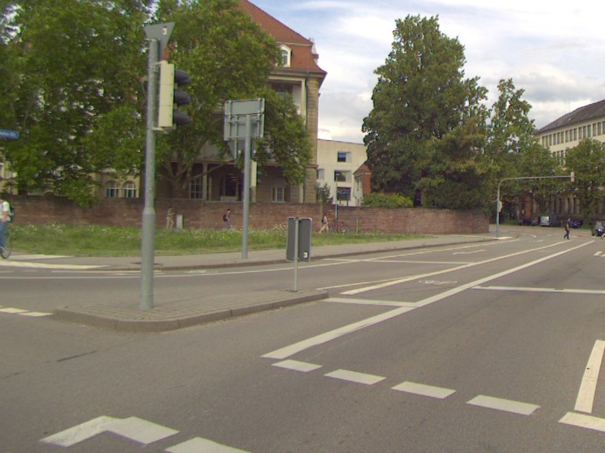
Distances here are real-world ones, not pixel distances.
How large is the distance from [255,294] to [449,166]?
50.1 metres

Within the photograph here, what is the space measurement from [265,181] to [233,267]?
153ft

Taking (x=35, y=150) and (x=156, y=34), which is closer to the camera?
(x=156, y=34)

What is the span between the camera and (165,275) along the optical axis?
46.5 ft

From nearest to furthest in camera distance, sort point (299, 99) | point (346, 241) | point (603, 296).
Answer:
point (603, 296)
point (346, 241)
point (299, 99)

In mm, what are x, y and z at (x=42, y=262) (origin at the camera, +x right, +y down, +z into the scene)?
(-6391, 839, 16872)

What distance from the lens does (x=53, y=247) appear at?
65.6ft

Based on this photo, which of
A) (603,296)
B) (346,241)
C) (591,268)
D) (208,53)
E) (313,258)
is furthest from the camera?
(208,53)

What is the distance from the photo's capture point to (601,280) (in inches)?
463

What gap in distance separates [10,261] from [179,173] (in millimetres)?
46185

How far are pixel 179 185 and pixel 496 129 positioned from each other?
31891 mm

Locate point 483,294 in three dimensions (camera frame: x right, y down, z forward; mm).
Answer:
(3095, 1123, 10207)

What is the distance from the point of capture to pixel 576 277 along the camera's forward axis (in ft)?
41.1

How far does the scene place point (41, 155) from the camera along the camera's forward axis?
46430 mm

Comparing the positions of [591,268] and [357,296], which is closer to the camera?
[357,296]

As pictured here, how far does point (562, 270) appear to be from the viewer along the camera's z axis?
47.1 feet

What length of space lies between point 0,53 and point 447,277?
30.8m

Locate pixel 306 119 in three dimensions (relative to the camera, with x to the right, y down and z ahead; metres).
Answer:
(0.58, -10.46, 62.80)

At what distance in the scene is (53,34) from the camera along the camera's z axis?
44.9 meters

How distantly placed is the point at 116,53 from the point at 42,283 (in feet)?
118

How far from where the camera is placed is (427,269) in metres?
15.4

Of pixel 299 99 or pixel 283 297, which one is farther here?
pixel 299 99

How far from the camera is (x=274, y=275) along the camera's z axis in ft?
45.1
